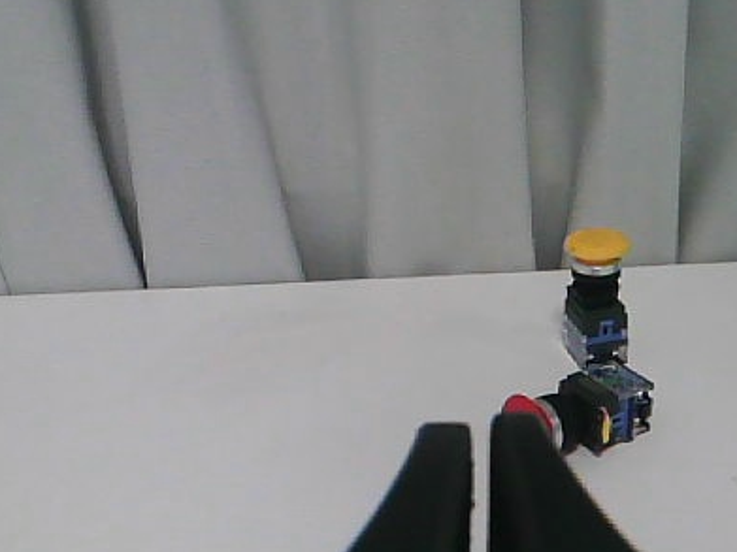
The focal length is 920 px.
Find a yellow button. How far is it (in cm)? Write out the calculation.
Position in the image: (596, 245)
Endpoints: (566, 246), (630, 246)
Apparent size = 630 − 566 = 64 px
Actual size ≈ 3.6 cm
Depth = focal length × actual size / apparent size = 920 × 3.6 / 64 = 51.8 cm
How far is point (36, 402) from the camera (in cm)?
55.0
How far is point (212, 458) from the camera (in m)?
0.493
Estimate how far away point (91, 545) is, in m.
0.438
